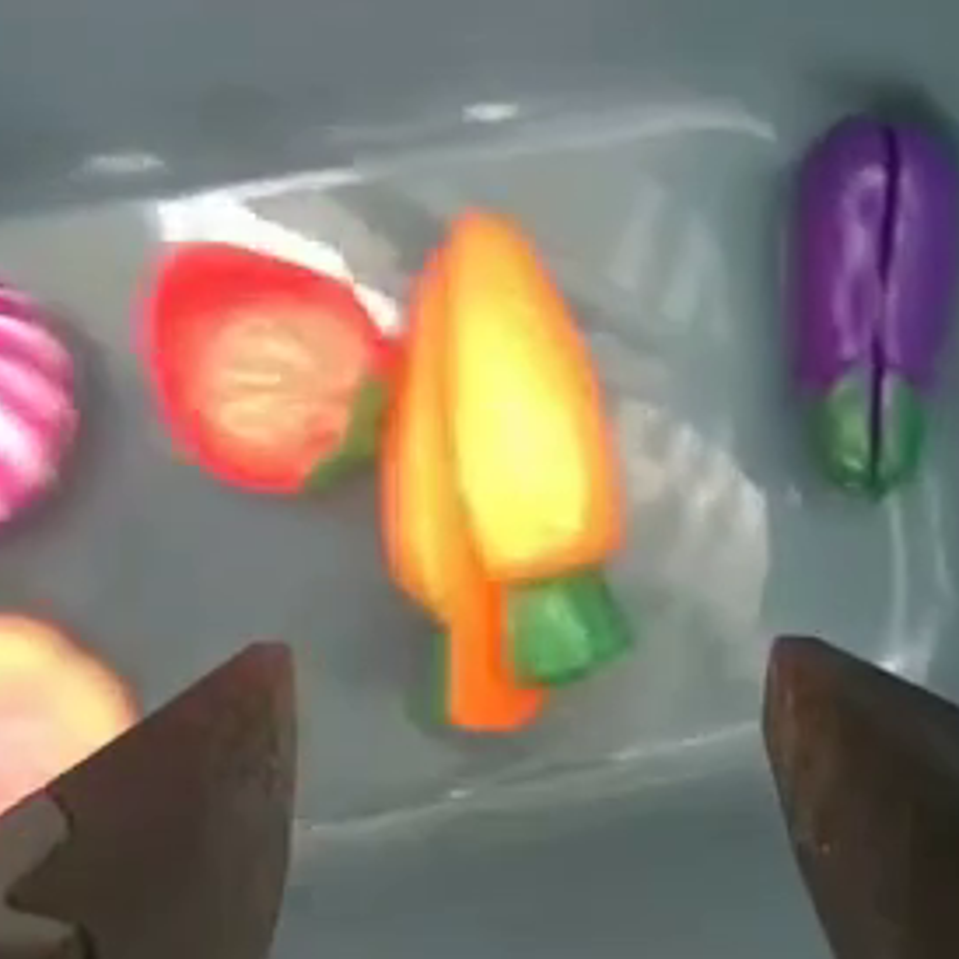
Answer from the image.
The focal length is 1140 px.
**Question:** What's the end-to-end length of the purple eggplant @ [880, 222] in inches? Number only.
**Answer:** 2.8

